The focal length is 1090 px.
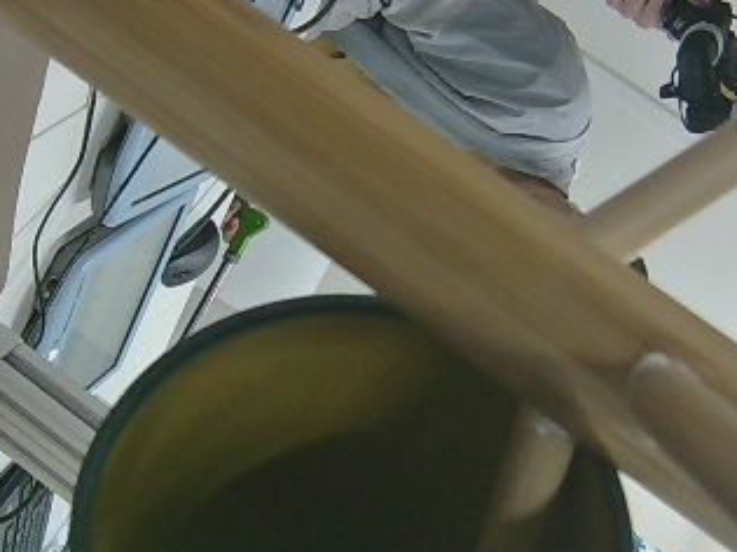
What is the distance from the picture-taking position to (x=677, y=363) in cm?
14.9

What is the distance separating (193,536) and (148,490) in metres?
0.02

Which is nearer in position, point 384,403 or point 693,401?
point 693,401

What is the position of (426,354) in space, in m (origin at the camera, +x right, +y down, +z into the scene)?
(0.010, 0.013, 0.183)

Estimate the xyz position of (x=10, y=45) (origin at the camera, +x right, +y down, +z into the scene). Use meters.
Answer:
(-0.153, -0.099, 0.461)

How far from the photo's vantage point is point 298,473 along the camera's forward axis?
0.676 feet

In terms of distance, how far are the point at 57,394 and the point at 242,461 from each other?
17.07 inches

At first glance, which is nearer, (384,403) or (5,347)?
(384,403)

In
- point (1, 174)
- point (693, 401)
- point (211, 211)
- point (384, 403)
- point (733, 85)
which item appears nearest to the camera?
point (693, 401)

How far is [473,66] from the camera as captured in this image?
1.58 metres

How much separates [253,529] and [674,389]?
0.336 ft

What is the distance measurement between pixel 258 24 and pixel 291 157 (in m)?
0.02

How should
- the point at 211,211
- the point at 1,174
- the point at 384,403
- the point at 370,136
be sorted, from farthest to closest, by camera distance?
the point at 211,211 > the point at 1,174 > the point at 384,403 > the point at 370,136

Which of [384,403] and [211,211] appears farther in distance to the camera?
[211,211]

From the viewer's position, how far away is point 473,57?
158.1 centimetres

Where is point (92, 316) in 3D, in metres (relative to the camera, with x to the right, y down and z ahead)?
(-0.284, 0.042, 1.103)

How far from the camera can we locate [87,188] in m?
0.95

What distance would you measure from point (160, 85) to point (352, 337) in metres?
0.05

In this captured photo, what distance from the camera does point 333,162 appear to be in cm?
16.1

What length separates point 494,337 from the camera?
15.9 centimetres

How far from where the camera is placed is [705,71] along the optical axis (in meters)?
1.07

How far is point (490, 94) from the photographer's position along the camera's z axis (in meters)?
1.58

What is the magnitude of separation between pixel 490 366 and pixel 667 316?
1.02 inches
